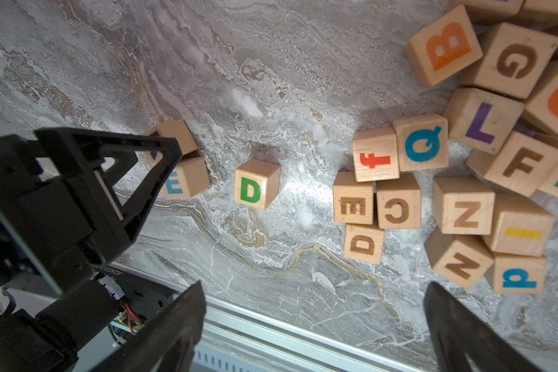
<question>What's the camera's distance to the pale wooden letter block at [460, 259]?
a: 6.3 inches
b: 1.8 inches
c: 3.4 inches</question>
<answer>a</answer>
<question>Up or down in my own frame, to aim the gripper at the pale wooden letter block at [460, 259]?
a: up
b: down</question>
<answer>b</answer>
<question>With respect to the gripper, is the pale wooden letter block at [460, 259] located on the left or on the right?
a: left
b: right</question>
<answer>b</answer>
